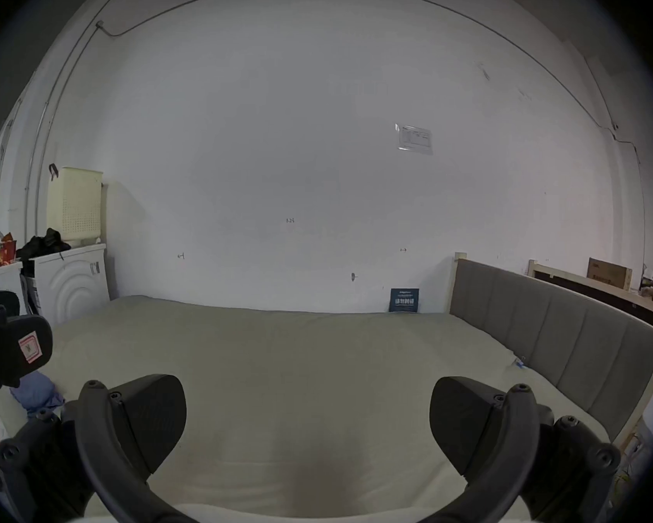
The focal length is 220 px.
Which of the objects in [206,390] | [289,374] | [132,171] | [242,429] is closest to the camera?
[242,429]

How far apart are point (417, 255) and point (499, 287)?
1.617ft

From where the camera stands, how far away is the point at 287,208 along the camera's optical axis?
107.8cm

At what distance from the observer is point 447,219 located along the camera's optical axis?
3.736 feet

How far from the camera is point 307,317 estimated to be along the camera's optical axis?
1.018 meters

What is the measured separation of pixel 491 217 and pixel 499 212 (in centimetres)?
10.0

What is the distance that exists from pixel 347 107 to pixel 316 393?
4.246ft

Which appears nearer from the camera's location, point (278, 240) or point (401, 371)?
point (401, 371)

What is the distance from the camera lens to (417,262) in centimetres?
116.3

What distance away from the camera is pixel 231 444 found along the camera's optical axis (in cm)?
30.7

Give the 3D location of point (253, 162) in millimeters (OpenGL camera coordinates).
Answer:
(-373, 522, -1031)

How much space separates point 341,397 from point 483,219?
4.301 ft

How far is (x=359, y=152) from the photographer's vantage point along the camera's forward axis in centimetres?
106.0

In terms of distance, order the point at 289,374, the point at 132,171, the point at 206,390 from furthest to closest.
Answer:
the point at 132,171, the point at 289,374, the point at 206,390

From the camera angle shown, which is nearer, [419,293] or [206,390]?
[206,390]

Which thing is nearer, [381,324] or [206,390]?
[206,390]

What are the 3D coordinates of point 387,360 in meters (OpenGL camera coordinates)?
(0.205, -0.325, -0.663)

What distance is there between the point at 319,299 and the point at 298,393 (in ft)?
2.205

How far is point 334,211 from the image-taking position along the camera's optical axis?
3.598ft

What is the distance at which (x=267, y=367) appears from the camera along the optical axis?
598mm

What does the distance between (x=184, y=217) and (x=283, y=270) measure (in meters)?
0.645

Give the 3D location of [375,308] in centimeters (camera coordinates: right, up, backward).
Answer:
(27.5, -26.1, -118.4)

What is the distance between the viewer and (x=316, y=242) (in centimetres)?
111.2
